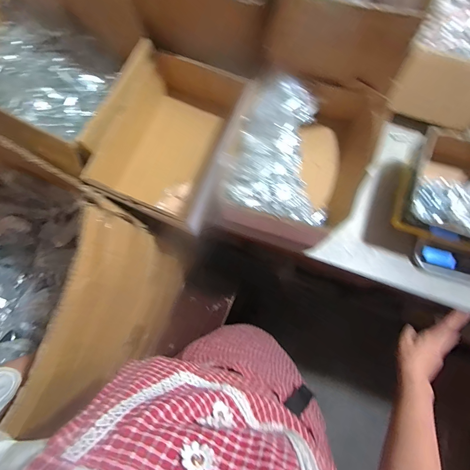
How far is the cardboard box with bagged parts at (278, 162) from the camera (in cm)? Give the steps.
Edges: (322, 84), (272, 242)
Actual span ~ 33.4 cm
Apparent span = sqrt((322 - 272)**2 + (242 - 84)**2) = 166 px
Focal length ~ 300 px
Distance from the camera = focal length * actual span / apparent span = 300 * 33.4 / 166 = 60.4 cm
